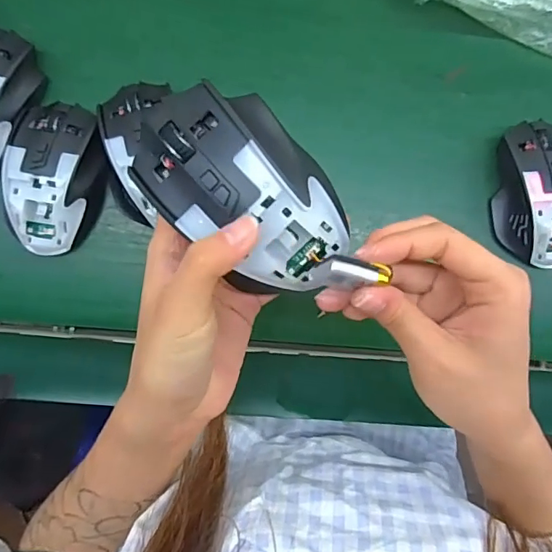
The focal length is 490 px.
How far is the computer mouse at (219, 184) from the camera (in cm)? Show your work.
Endpoints: (154, 104), (315, 288)
Actual span ≈ 11.6 cm
Span in pixels = √((315 − 154)² + (288 − 104)²) = 244 px
Distance from the camera = focal length × actual span ÷ span in pixels = 490 × 11.6 ÷ 244 = 23.3 cm
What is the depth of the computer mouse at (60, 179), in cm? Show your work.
Endpoints: (56, 101), (55, 257)
Actual span ≈ 11.8 cm
Span in pixels = √((56 − 55)² + (257 − 101)²) = 156 px
Distance from the camera = focal length × actual span ÷ span in pixels = 490 × 11.8 ÷ 156 = 37.1 cm
